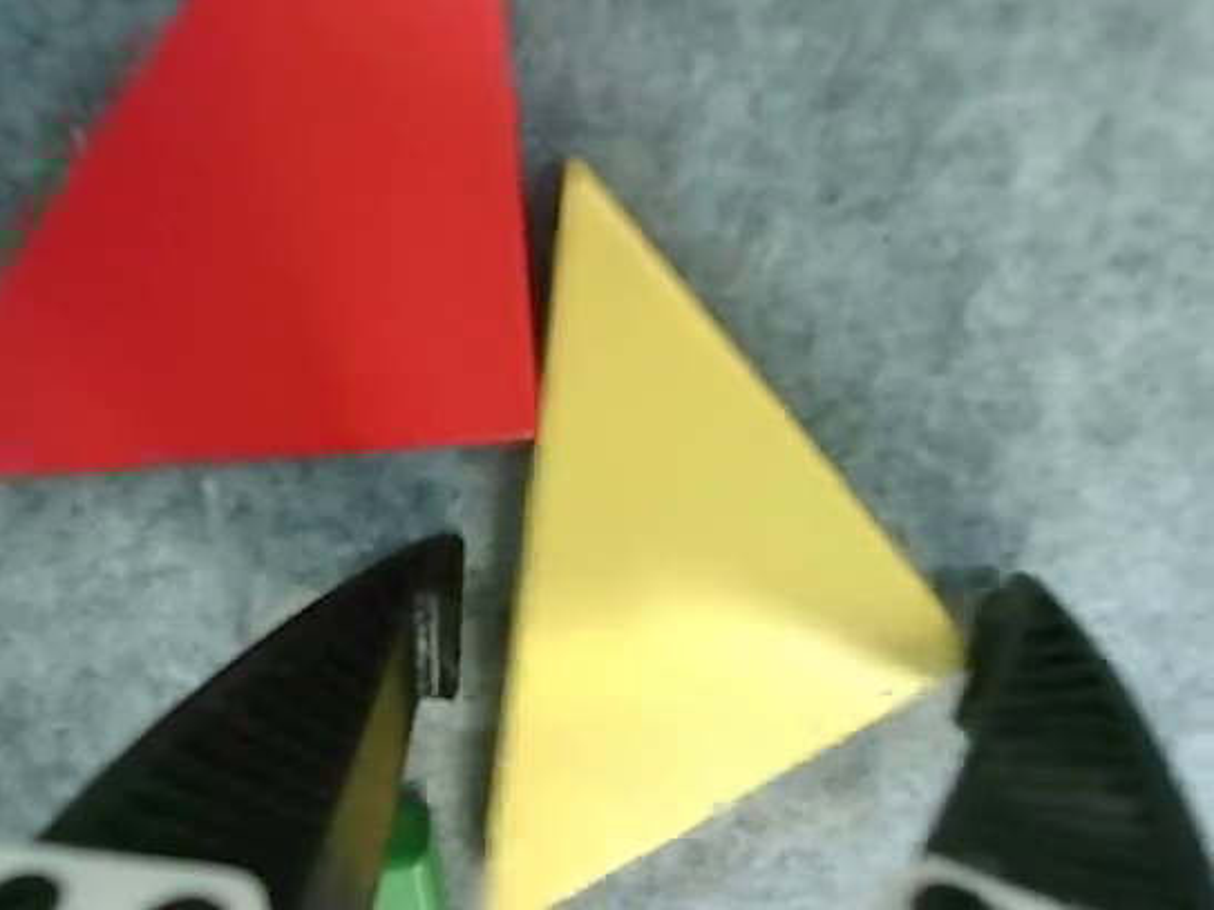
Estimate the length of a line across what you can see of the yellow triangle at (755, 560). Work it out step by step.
True size ≈ 4.3 cm
Edge pixels: (524, 533), (924, 580)
Size in pixels = sqrt((924 - 524)^2 + (580 - 533)^2) = 403 px
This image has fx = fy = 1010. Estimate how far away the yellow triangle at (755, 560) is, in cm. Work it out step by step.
Depth = focal length * true size / size in pixels = 1010 * 4.3 / 403 = 10.8 cm
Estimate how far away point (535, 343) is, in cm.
10.4
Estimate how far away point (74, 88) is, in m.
0.098
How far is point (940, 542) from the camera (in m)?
0.115
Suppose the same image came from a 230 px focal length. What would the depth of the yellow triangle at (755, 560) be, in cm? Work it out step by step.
Depth = focal length * true size / size in pixels = 230 * 4.3 / 403 = 2.5 cm
